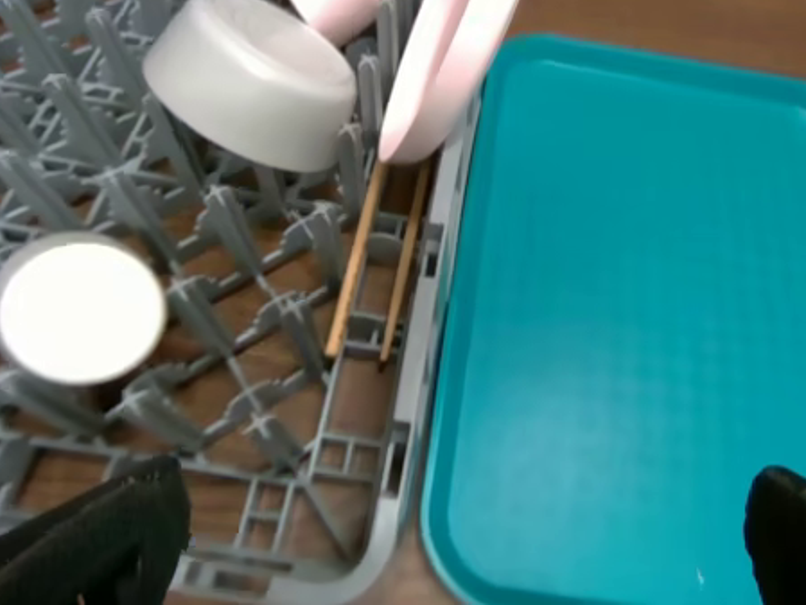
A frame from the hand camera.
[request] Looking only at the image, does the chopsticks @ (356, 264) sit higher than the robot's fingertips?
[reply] Yes
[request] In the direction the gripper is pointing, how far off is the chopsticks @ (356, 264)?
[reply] 0.238 metres
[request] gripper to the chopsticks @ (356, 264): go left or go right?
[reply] Left
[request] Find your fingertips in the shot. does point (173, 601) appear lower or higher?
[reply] Lower
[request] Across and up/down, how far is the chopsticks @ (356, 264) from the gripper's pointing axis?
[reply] Left by 0.066 metres; down by 0.067 metres
